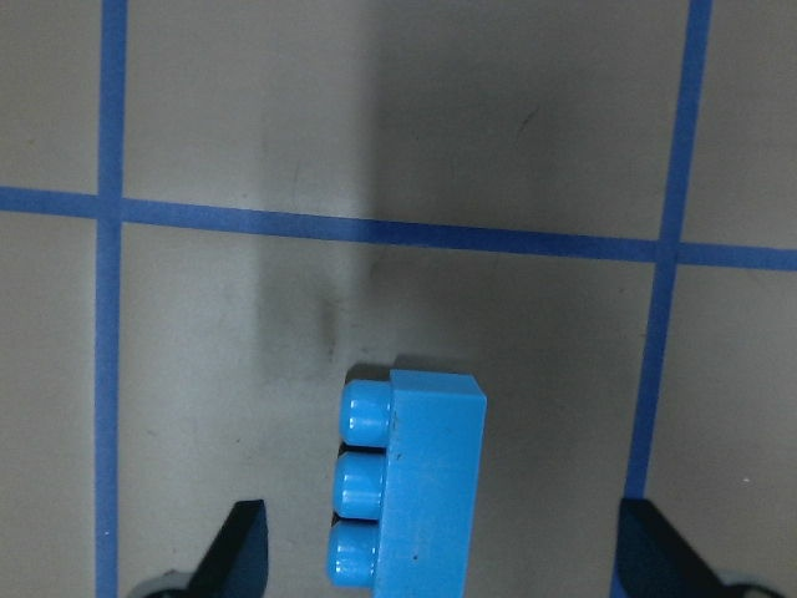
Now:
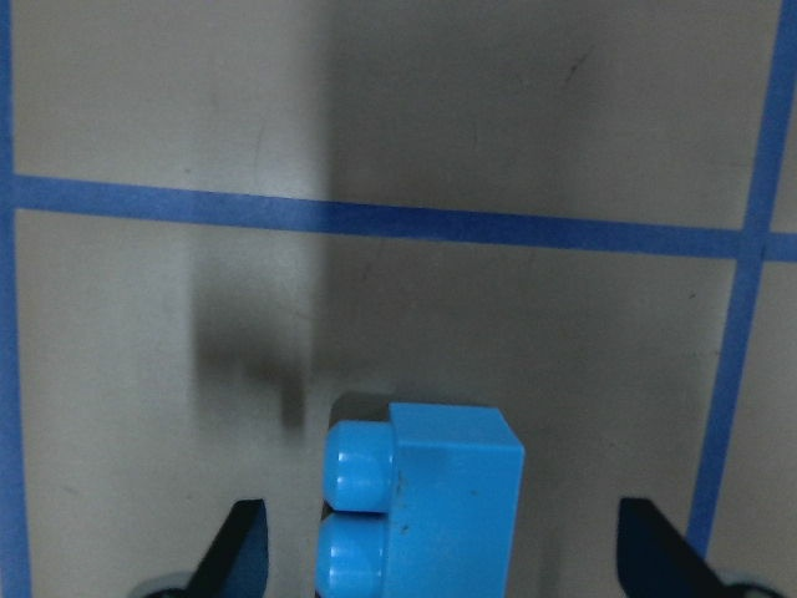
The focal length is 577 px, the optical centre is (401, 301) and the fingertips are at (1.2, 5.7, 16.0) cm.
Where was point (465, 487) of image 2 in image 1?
[442, 426]
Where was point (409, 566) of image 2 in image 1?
[401, 485]
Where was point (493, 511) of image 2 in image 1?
[464, 445]
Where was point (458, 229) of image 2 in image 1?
[441, 239]
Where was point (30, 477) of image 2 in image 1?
[122, 421]
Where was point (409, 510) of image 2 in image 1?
[401, 442]
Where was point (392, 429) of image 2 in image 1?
[391, 385]
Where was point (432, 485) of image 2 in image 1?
[418, 424]
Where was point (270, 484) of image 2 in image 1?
[299, 431]
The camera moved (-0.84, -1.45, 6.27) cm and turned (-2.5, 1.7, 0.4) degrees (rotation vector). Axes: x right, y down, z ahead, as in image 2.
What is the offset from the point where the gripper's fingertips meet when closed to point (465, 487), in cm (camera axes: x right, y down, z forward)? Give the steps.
Match in image 1: (442, 426)
Lens distortion: small
With the camera's turn undone = (442, 426) rotated by (2.5, -1.7, -0.4) degrees = (425, 399)
Shift in y = 399 − 487 = -88 px
Pixels from centre = 399 − 301 = 98 px
Depth = (focal length × move down − pixels from centre × move ahead) ÷ shift = (577 × (-1.45) − 98 × 6.27) ÷ (-88) = (-836.65 − 614.46) ÷ (-88) = -1451.11 ÷ (-88) = 16.5 cm
Right of the camera = (x − centre x) × depth ÷ focal length = (465 − 401) × 16.5 ÷ 577 = 1.8 cm
Down from the camera = (y − centre y) × depth ÷ focal length = (487 − 301) × 16.5 ÷ 577 = 5.3 cm
Offset = (right, down, depth) − fingertips = (1.8, 5.3, 16.5) − (1.2, 5.7, 16.0) = (0.6, -0.4, 0.5) cm
If I closed now, would that point be between the fingertips? maybe
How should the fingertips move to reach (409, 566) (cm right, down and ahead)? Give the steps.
Match in image 1: (401, 485)
Lens distortion: small
With the camera's turn undone = (401, 485) rotated by (2.5, -1.7, -0.4) degrees = (385, 458)
Shift in y = 458 − 566 = -108 px
Pixels from centre = 458 − 301 = 157 px
Depth = (focal length × move down − pixels from centre × move ahead) ÷ shift = (577 × (-1.45) − 157 × 6.27) ÷ (-108) = (-836.65 − 984.39) ÷ (-108) = -1821.04 ÷ (-108) = 16.9 cm
Right of the camera = (x − centre x) × depth ÷ focal length = (409 − 401) × 16.9 ÷ 577 = 0.2 cm
Down from the camera = (y − centre y) × depth ÷ focal length = (566 − 301) × 16.9 ÷ 577 = 7.8 cm
Offset = (right, down, depth) − fingertips = (0.2, 7.8, 16.9) − (1.2, 5.7, 16.0) = (-1.0, 2.1, 0.9) cm
If I closed now, would that point be between the fingertips? no
